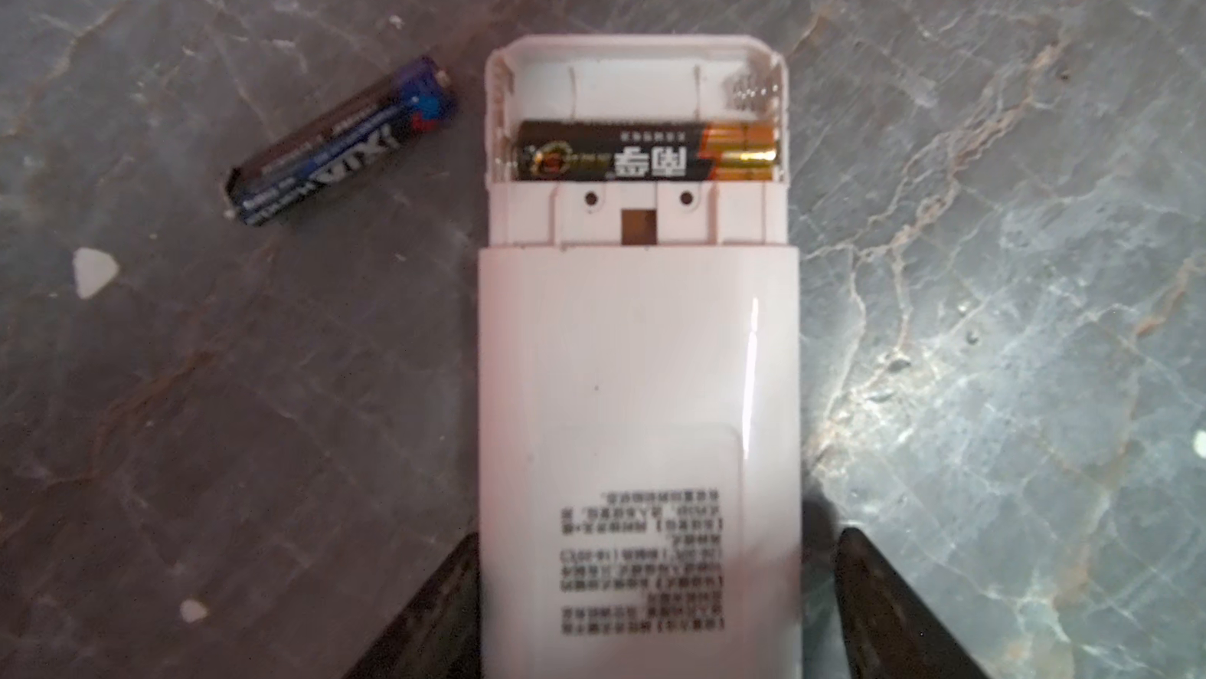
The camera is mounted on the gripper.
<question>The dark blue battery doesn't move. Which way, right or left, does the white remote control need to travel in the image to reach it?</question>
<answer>left</answer>
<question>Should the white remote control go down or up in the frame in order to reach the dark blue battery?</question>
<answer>up</answer>
